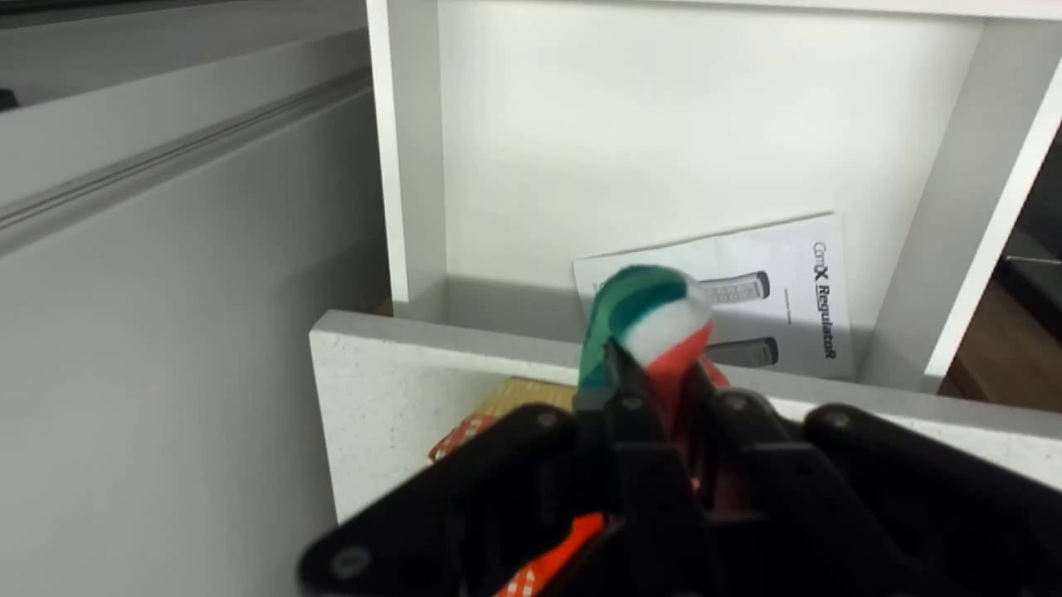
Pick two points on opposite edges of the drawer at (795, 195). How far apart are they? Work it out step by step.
True size ≈ 39.2 cm
Edges: (384, 195), (1025, 195)
Size in the image = 1025 - 384 = 641 px
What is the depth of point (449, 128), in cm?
49.7
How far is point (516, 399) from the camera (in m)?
0.361
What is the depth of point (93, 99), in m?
0.327
